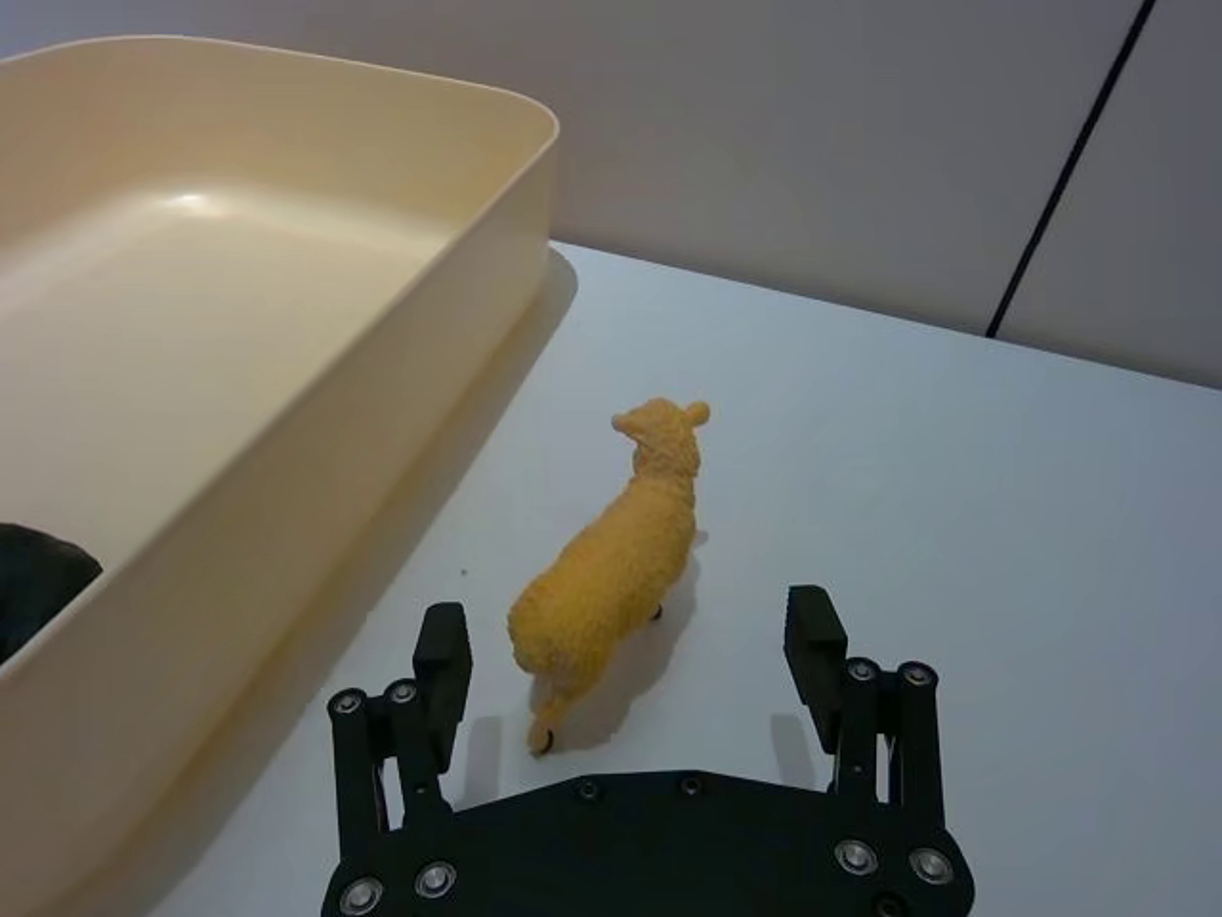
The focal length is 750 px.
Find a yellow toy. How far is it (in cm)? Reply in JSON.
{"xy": [608, 562], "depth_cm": 18.3}
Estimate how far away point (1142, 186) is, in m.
0.329
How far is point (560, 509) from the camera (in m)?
0.265
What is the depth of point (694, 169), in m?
0.377
